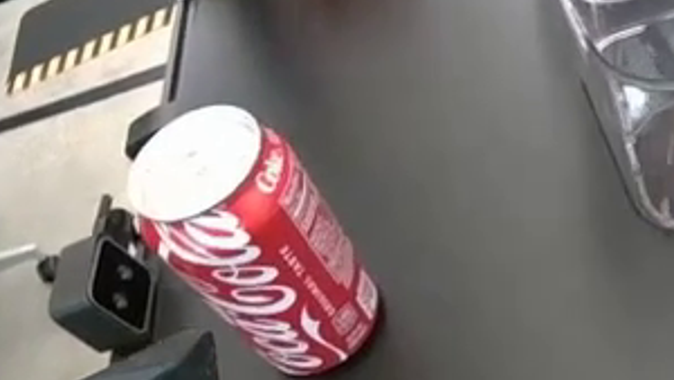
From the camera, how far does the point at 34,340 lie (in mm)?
1718

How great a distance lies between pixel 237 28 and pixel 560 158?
0.302 metres

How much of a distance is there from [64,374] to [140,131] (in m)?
1.250

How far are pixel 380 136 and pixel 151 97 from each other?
1862mm

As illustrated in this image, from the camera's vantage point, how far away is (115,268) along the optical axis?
0.402 metres

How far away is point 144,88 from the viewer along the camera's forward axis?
2240mm

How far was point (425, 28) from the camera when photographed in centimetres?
49.1

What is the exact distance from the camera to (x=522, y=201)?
1.210 ft

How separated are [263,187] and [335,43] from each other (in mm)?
266

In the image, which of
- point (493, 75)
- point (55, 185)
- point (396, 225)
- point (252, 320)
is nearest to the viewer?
point (252, 320)

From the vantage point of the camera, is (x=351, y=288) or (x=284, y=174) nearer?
(x=284, y=174)

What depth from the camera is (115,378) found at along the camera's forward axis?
3.47 inches

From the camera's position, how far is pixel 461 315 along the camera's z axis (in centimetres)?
34.1

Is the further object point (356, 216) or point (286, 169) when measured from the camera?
point (356, 216)

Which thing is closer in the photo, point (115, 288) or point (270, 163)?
point (270, 163)

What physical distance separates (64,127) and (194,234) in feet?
7.110

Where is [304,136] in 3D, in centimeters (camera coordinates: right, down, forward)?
(-1.9, -3.3, 46.8)

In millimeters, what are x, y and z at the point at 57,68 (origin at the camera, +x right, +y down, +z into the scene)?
(-915, -396, 2548)

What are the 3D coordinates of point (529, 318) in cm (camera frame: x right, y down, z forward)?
(8.8, 5.9, 32.5)

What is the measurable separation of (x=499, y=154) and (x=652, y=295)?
12.0cm

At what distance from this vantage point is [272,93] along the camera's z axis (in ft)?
1.670

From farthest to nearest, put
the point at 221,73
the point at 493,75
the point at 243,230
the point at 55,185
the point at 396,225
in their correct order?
the point at 55,185
the point at 221,73
the point at 493,75
the point at 396,225
the point at 243,230

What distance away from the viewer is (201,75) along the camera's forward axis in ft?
1.832
